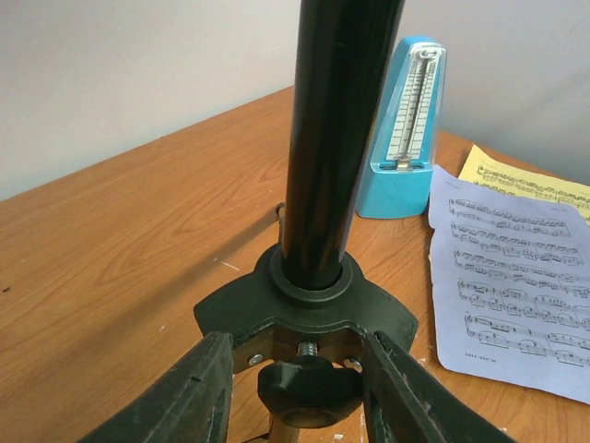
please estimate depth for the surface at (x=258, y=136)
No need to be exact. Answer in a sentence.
In this image, the depth of the surface at (x=258, y=136) is roughly 59cm.
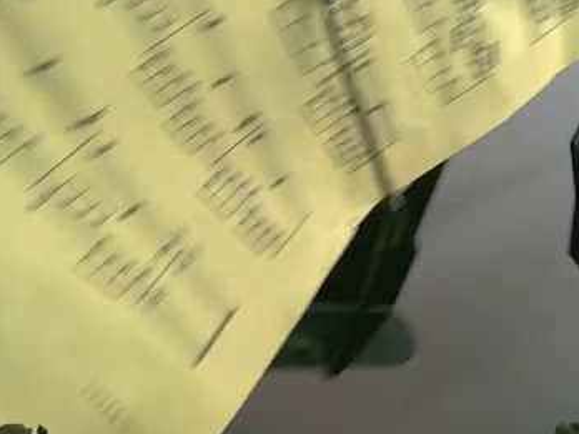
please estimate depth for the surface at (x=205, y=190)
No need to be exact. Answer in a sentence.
In this image, the depth of the surface at (x=205, y=190) is roughly 20cm.
